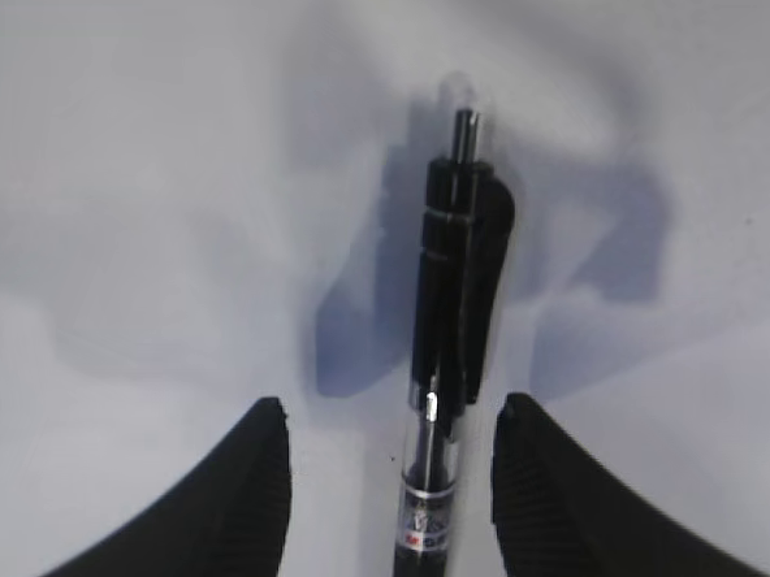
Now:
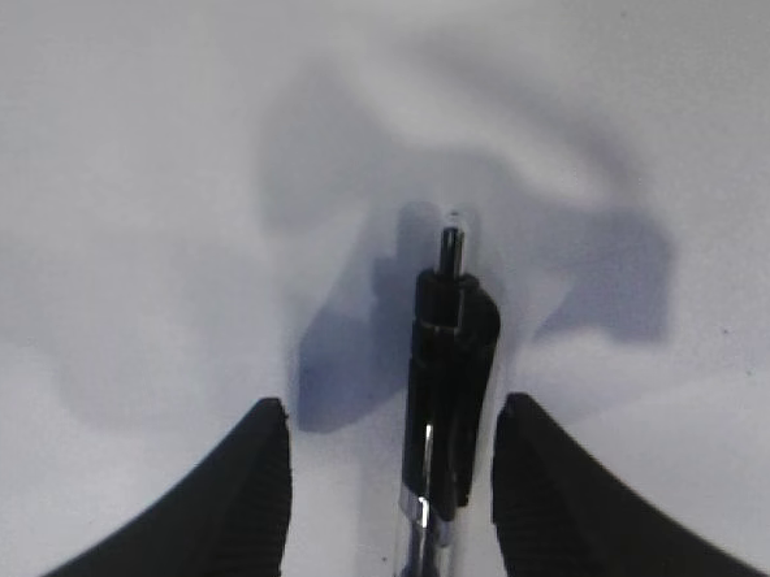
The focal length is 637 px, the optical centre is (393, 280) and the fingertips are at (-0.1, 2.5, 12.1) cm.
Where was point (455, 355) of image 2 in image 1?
[467, 245]
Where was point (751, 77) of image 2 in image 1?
out of view
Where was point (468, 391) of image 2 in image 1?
[479, 283]
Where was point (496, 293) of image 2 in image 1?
[510, 182]
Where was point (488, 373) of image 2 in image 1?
[500, 266]
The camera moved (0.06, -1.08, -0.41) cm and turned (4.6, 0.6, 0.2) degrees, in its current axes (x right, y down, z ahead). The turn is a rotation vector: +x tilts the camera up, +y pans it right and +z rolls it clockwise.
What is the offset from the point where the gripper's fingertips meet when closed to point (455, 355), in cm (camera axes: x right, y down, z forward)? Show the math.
Match in image 1: (467, 245)
Lens distortion: small
Without the rotation = (467, 245) rotated by (-4.6, -0.6, -0.2) degrees = (460, 296)
Shift in y = 296 - 355 = -59 px
Pixels from centre = 296 - 280 = 16 px
Depth = (focal length · move down - pixels from centre · move ahead) / shift = (637 · (-1.08) - 16 · (-0.41)) / (-59) = (-687.96 - (-6.56)) / (-59) = -681.4 / (-59) = 11.5 cm
Right of the camera = (x - centre x) · depth / focal length = (455 - 393) · 11.5 / 637 = 1.1 cm
Down from the camera = (y - centre y) · depth / focal length = (355 - 280) · 11.5 / 637 = 1.4 cm
Offset = (right, down, depth) - fingertips = (1.1, 1.4, 11.5) - (-0.1, 2.5, 12.1) = (1.2, -1.1, -0.6) cm
Between the fingers? maybe
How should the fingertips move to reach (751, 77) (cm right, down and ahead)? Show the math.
Match in image 1: out of view, so can't triangulate
Estimated depth ≈ 10.9 cm
Right of the camera = (x - centre x) · depth / focal length = (751 - 393) · 10.9 / 637 = 6.1 cm
Down from the camera = (y - centre y) · depth / focal length = (77 - 280) · 10.9 / 637 = -3.5 cm
Offset = (right, down, depth) - fingertips = (6.1, -3.5, 10.9) - (-0.1, 2.5, 12.1) = (6.2, -6.0, -1.2) cm
Between the fingers? no
